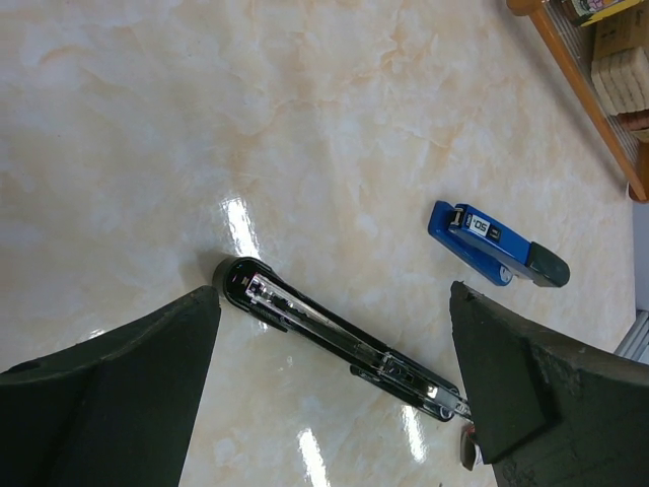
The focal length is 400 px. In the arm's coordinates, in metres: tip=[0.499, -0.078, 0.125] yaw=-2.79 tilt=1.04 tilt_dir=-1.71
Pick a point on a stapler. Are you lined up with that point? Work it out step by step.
Stapler: at (479, 238)
Spot straight below the gripper: (244, 279)
Gap right in the image ≈ 0.211 m
Gap up in the image ≈ 0.022 m
Image right, in the arm's axes = (cos(yaw), sin(yaw)) = (cos(-2.79), sin(-2.79)) = (-0.939, -0.344)
Image up, in the arm's axes = (-sin(yaw), cos(yaw)) = (0.344, -0.939)
Move = gap right × image right + gap up × image up = 0.211 × (-0.939, -0.344) + 0.022 × (0.344, -0.939) = (-0.191, -0.093) m
Goal = tip + move = (0.499, -0.078) + (-0.191, -0.093) = (0.308, -0.171) m
Distance to move = √((-0.191)² + (-0.093)²) = 0.212 m
Lined up (within 0.02 m)? 0.212 ≥ 0.02, so no
